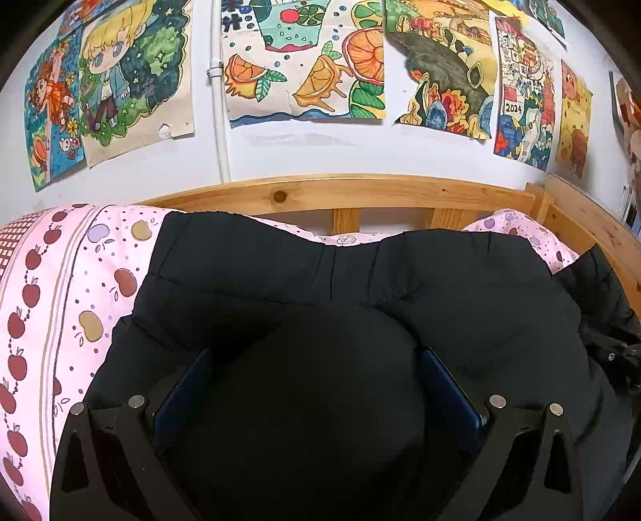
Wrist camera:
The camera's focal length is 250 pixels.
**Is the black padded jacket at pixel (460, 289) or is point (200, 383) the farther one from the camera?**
black padded jacket at pixel (460, 289)

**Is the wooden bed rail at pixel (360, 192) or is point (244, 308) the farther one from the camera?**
wooden bed rail at pixel (360, 192)

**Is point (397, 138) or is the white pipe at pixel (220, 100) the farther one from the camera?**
point (397, 138)

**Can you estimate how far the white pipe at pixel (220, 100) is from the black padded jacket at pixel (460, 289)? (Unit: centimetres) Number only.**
40.9

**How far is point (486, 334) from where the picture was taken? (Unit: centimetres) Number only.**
11.3

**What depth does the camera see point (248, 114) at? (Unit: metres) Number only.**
0.321

